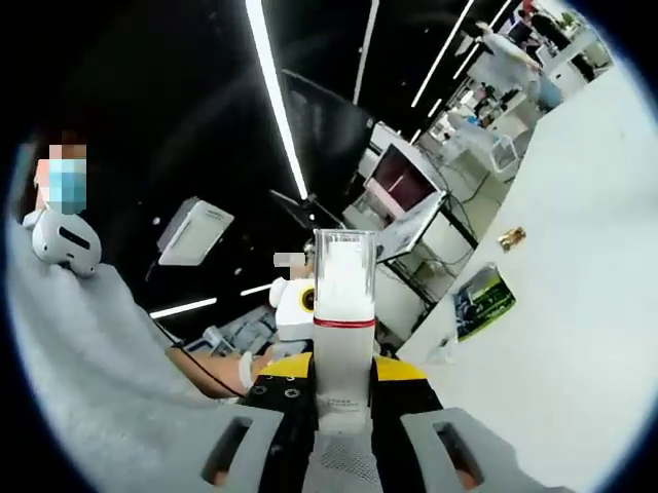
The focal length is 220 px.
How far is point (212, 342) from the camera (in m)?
3.920
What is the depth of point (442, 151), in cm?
290.4
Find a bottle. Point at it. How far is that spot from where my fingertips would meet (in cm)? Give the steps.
Where the fingertips would meet: pixel (360, 346), depth: about 12.8 cm
Bottle: pixel (343, 338), depth: about 9.1 cm
Forward = object depth - fingertip depth = 9.1 - 12.8 = -3.7 cm
Right of the fingertips: about -1.1 cm
Down from the fingertips: about -2.0 cm
Straight-line distance = sqrt(forward^2 + right^2 + down^2) = sqrt((-3.7)^2 + (-1.1)^2 + (-2.0)^2) = 4.3 cm
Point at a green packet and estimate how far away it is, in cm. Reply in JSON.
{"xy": [480, 300], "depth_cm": 32.1}
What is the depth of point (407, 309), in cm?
172.1
